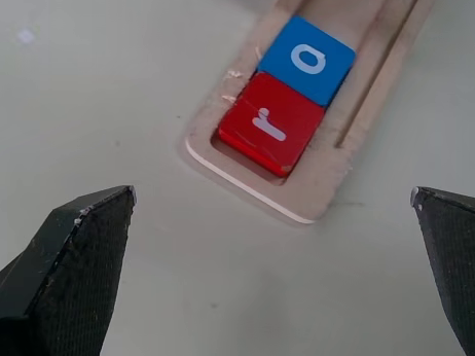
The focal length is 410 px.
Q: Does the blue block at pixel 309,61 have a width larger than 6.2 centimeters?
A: No.
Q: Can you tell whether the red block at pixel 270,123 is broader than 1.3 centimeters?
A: Yes.
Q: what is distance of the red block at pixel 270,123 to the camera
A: Approximately 15.1 centimeters.
